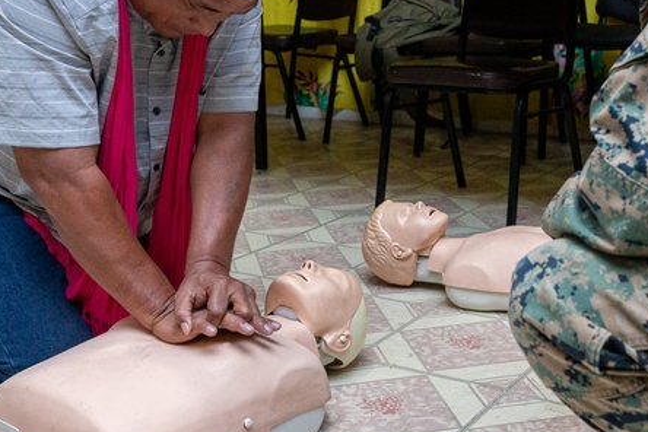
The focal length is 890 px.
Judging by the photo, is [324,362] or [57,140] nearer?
[57,140]

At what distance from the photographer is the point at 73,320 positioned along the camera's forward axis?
1528 millimetres

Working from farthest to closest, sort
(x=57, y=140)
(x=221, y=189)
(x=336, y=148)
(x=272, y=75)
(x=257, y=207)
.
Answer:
(x=272, y=75) > (x=336, y=148) > (x=257, y=207) > (x=221, y=189) > (x=57, y=140)

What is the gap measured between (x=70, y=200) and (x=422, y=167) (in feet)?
6.82

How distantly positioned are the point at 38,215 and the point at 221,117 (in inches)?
13.2

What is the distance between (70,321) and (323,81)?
290 cm

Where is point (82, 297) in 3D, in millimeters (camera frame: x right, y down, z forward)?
(-397, 132, 1547)

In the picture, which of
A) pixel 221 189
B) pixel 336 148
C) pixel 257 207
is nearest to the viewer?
pixel 221 189

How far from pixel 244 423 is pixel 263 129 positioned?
2.04m

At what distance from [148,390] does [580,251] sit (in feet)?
1.99

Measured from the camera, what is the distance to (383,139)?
2505mm

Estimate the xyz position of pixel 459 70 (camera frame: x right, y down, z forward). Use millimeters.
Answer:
(365, -393, 2376)

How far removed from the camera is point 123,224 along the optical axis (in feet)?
4.31

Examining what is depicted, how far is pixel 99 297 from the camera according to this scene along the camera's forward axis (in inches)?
59.7

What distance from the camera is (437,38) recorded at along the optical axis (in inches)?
128

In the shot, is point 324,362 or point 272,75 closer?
point 324,362

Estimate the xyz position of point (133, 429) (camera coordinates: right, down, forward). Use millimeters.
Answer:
(-229, 259, 1137)

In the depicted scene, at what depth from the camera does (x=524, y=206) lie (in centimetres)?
262

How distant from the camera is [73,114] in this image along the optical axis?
49.7 inches

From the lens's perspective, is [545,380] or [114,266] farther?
[114,266]

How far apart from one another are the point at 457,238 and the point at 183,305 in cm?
98

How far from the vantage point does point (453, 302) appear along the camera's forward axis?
1.91 metres

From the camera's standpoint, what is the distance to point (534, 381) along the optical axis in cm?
153
